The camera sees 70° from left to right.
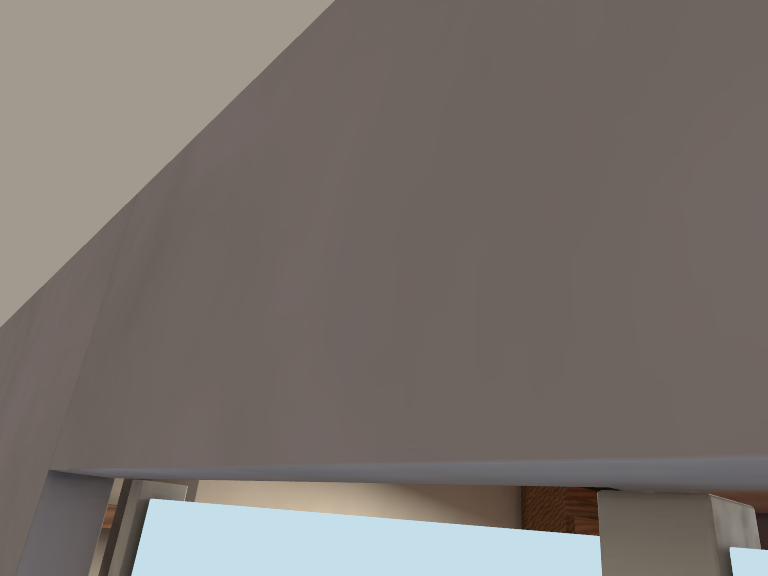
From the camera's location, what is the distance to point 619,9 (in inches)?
9.24

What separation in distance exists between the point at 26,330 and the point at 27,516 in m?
0.65

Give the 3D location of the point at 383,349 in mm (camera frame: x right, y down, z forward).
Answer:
(0, 31, 274)

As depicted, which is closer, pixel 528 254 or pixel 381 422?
pixel 528 254

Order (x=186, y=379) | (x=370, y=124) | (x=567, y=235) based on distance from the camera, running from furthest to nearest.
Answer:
(x=186, y=379) > (x=370, y=124) > (x=567, y=235)

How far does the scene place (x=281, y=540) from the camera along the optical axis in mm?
454

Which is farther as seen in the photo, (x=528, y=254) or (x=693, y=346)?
(x=528, y=254)

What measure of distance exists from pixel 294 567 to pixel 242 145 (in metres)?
0.38

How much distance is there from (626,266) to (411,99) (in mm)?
192

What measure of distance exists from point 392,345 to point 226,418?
0.16 meters

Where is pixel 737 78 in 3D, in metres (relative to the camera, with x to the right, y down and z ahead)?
(0.119, -0.071, 0.185)

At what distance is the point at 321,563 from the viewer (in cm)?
40.9

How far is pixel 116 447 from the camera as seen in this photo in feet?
1.69

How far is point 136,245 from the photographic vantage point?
0.72 m

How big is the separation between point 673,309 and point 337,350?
0.581 feet

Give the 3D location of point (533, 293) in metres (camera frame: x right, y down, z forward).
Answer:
(0.059, 0.002, 0.218)

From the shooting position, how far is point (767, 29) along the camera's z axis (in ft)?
0.60

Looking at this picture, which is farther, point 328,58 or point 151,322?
point 151,322

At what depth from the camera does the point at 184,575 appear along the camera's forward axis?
1.806 feet

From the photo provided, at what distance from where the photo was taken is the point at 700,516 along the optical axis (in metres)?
0.23

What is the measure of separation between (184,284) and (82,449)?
0.758 feet

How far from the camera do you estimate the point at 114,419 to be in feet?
1.79

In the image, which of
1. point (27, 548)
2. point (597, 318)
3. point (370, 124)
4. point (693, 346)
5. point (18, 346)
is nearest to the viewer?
point (693, 346)
